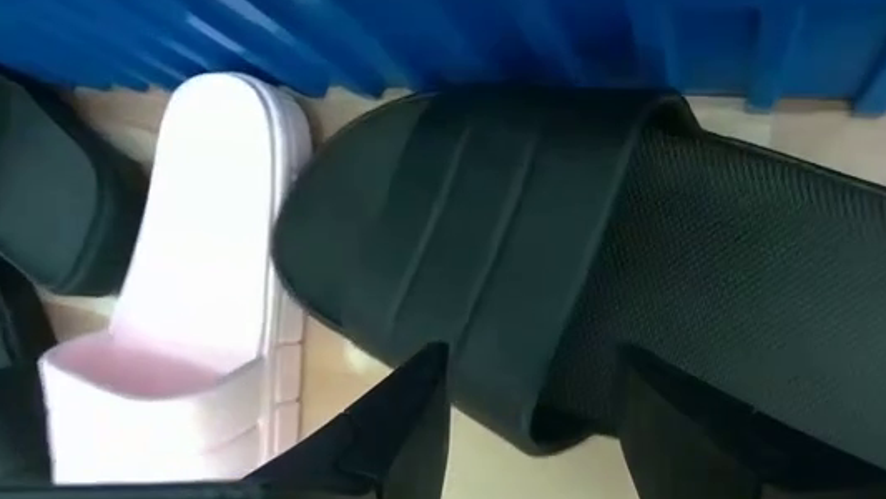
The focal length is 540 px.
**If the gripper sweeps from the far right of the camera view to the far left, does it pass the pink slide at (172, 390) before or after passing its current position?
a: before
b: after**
b: after

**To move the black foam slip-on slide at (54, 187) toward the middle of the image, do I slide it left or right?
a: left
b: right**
b: right

